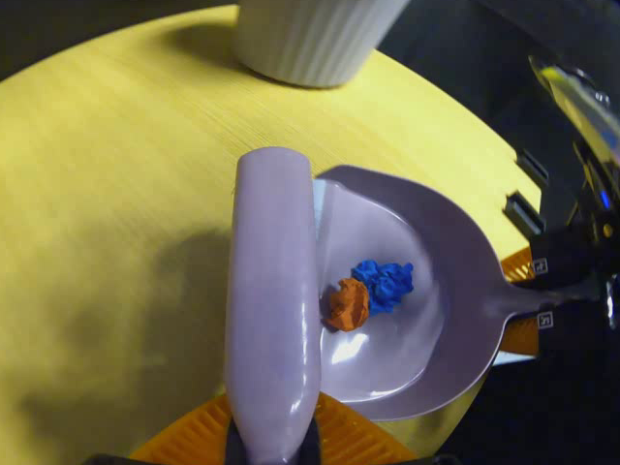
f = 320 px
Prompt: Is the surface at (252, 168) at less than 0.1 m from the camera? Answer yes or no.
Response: No

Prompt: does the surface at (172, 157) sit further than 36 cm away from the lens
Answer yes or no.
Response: No

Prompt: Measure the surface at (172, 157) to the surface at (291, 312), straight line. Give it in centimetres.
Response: Around 22.6 cm

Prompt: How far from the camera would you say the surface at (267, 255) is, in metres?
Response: Around 0.118 m

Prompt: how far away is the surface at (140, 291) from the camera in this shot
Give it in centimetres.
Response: Around 20.7 cm

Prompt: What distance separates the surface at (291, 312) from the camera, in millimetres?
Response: Around 109 mm

